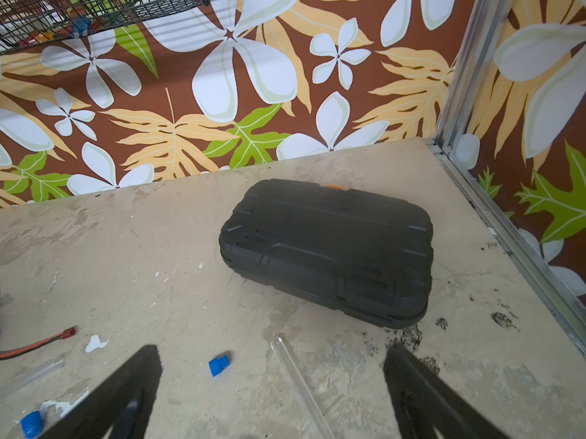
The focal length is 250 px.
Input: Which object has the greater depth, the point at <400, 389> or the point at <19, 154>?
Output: point at <19, 154>
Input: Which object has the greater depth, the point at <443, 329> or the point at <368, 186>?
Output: point at <368, 186>
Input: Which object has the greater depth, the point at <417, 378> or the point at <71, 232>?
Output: point at <71, 232>
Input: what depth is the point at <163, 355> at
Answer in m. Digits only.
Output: 0.290
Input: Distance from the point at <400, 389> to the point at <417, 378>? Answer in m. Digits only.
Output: 0.013
